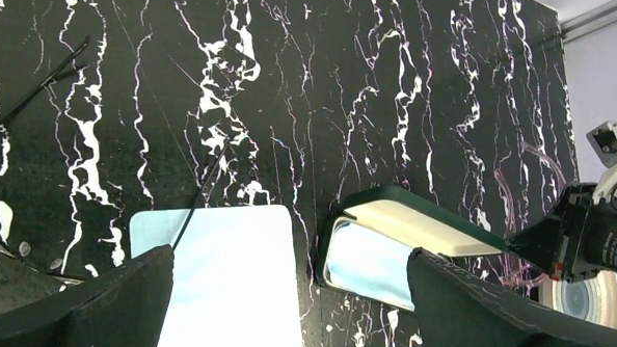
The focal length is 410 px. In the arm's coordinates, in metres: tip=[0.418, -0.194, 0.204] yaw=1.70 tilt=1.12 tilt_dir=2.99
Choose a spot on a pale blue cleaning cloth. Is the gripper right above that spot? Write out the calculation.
Pale blue cleaning cloth: at (232, 322)
Where the gripper would land: (165, 265)
Offset right in the picture ≈ 0.057 m
Offset up in the picture ≈ -0.045 m
Picture right, in the arm's axes = (cos(yaw), sin(yaw)) = (cos(1.70), sin(1.70)) = (-0.129, 0.992)
Picture up, in the arm's axes = (-sin(yaw), cos(yaw)) = (-0.992, -0.129)
Move = offset right * picture right + offset up * picture up = 0.057 * (-0.129, 0.992) + (-0.045) * (-0.992, -0.129) = (0.037, 0.062) m
Goal = tip + move = (0.418, -0.194) + (0.037, 0.062) = (0.455, -0.132) m
Distance to move = sqrt(0.037^2 + 0.062^2) = 0.072 m
Lined up (within 0.02 m)? 0.072 >= 0.02, so no
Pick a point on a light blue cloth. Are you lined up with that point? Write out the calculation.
Light blue cloth: at (368, 262)
Where the gripper would land: (165, 265)
Offset right in the picture ≈ 0.191 m
Offset up in the picture ≈ 0.008 m
Picture right, in the arm's axes = (cos(yaw), sin(yaw)) = (cos(1.70), sin(1.70)) = (-0.129, 0.992)
Picture up, in the arm's axes = (-sin(yaw), cos(yaw)) = (-0.992, -0.129)
Move = offset right * picture right + offset up * picture up = 0.191 * (-0.129, 0.992) + 0.008 * (-0.992, -0.129) = (-0.033, 0.188) m
Goal = tip + move = (0.418, -0.194) + (-0.033, 0.188) = (0.385, -0.006) m
Distance to move = sqrt((-0.033)^2 + 0.188^2) = 0.191 m
Lined up (within 0.02 m)? 0.191 >= 0.02, so no
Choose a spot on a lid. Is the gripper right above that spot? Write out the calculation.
Lid: at (393, 211)
Where the gripper would land: (165, 265)
Offset right in the picture ≈ 0.174 m
Offset up in the picture ≈ 0.050 m
Picture right, in the arm's axes = (cos(yaw), sin(yaw)) = (cos(1.70), sin(1.70)) = (-0.129, 0.992)
Picture up, in the arm's axes = (-sin(yaw), cos(yaw)) = (-0.992, -0.129)
Move = offset right * picture right + offset up * picture up = 0.174 * (-0.129, 0.992) + 0.050 * (-0.992, -0.129) = (-0.072, 0.166) m
Goal = tip + move = (0.418, -0.194) + (-0.072, 0.166) = (0.346, -0.028) m
Distance to move = sqrt((-0.072)^2 + 0.166^2) = 0.181 m
Lined up (within 0.02 m)? 0.181 >= 0.02, so no
